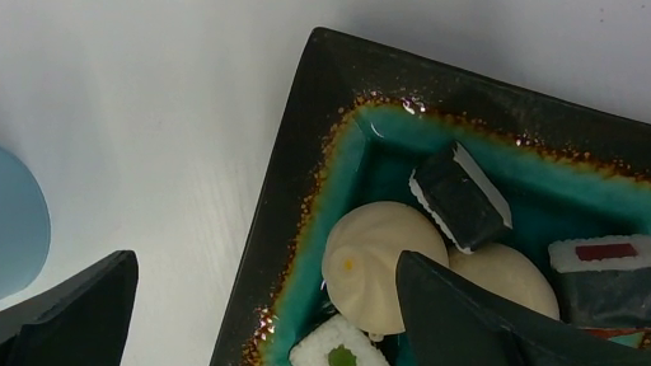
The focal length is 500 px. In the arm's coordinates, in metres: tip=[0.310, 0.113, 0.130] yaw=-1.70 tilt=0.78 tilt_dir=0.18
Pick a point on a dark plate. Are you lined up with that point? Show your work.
Dark plate: pixel (580, 173)
Where the gripper would land, going straight down: (329, 210)
Gap right in the picture ≈ 0.110 m
Gap up in the picture ≈ 0.020 m
Picture right, in the arm's axes = (cos(yaw), sin(yaw)) = (cos(-1.70), sin(-1.70)) = (-0.129, -0.992)
Picture up, in the arm's axes = (-sin(yaw), cos(yaw)) = (0.992, -0.129)
Move = gap right × picture right + gap up × picture up = 0.110 × (-0.129, -0.992) + 0.020 × (0.992, -0.129) = (0.006, -0.112) m
Target = tip + move = (0.310, 0.113) + (0.006, -0.112) = (0.316, 0.001) m
Distance to move = √(0.006² + (-0.112)²) = 0.112 m
Lined up (within 0.02 m)? 0.112 ≥ 0.02, so no
